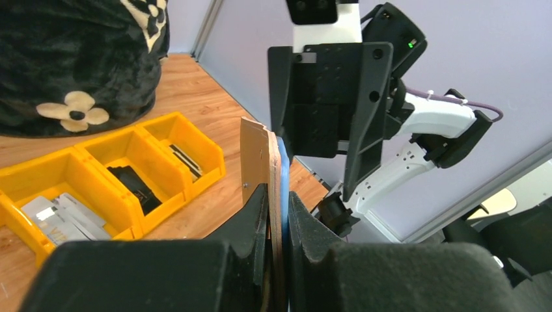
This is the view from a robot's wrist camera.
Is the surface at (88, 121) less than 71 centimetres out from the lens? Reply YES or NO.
YES
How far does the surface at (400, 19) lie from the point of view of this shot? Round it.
27 centimetres, roughly.
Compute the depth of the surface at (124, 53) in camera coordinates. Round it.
50 centimetres or so.
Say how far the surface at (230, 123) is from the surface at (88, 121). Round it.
They're about 39 centimetres apart.
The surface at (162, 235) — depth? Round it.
Looks like 51 centimetres.
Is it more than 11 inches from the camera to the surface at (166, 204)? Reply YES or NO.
YES
